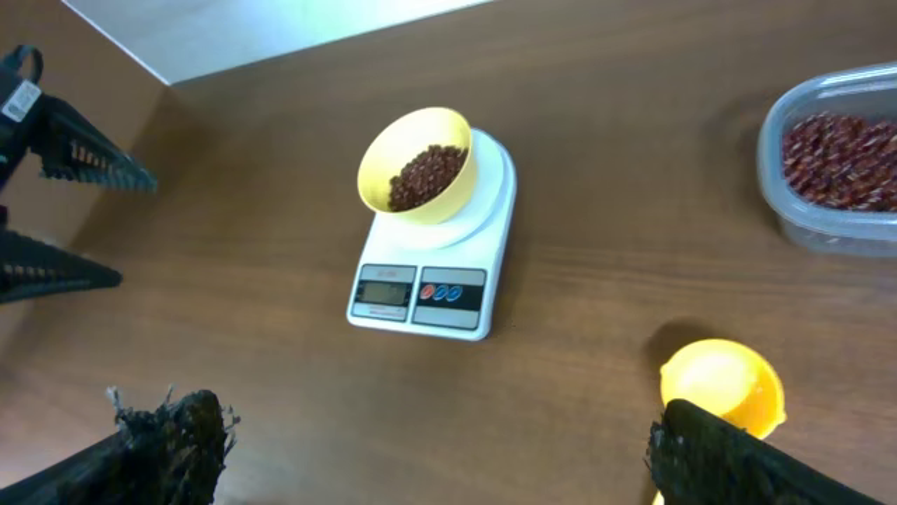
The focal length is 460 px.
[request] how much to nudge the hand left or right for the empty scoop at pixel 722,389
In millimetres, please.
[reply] For the empty scoop at pixel 722,389: 178 mm to the right.
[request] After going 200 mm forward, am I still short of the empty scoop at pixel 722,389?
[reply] Nope
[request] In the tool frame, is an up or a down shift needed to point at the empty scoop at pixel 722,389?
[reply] In gripper coordinates, the vertical direction toward the empty scoop at pixel 722,389 is down.
